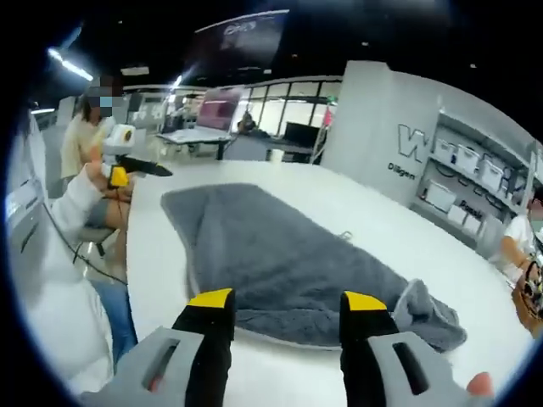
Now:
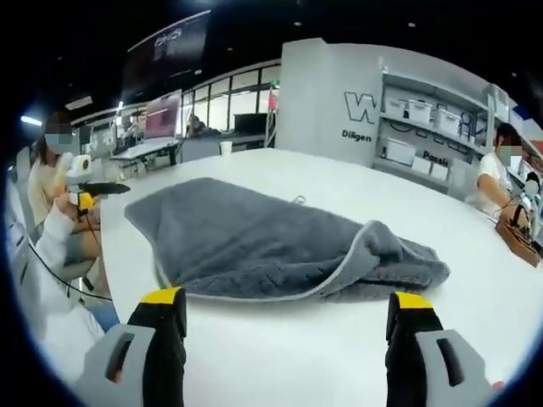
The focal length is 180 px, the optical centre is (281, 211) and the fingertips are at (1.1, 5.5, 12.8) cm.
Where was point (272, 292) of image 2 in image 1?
[315, 338]
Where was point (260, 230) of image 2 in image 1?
[311, 263]
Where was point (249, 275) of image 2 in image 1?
[296, 319]
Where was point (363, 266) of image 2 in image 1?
[399, 324]
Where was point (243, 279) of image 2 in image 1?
[289, 321]
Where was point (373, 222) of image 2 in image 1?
[416, 281]
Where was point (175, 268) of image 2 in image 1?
[211, 285]
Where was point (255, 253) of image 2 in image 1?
[301, 290]
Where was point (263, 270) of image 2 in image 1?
[311, 315]
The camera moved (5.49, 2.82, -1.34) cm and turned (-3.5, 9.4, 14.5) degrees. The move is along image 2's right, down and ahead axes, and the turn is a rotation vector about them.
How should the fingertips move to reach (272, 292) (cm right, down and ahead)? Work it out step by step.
In image 1: (315, 338)
Lens distortion: too large to triangulate
Depth by eye ~ 18.6 cm
Right of the camera ~ -0.9 cm
Down from the camera ~ 9.0 cm
Offset = (right, down, depth) - fingertips = (-0.9, 9.0, 18.6) - (1.1, 5.5, 12.8) = (-2.0, 3.5, 5.8) cm
Would the fingertips close on that exact spot? no
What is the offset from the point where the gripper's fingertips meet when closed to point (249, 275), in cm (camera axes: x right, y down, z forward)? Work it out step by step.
In image 1: (296, 319)
Lens distortion: too large to triangulate
Depth by eye ~ 19.7 cm
Right of the camera ~ -3.7 cm
Down from the camera ~ 7.5 cm
Offset = (right, down, depth) - fingertips = (-3.7, 7.5, 19.7) - (1.1, 5.5, 12.8) = (-4.8, 2.0, 6.9) cm
Would the fingertips close on that exact spot? no
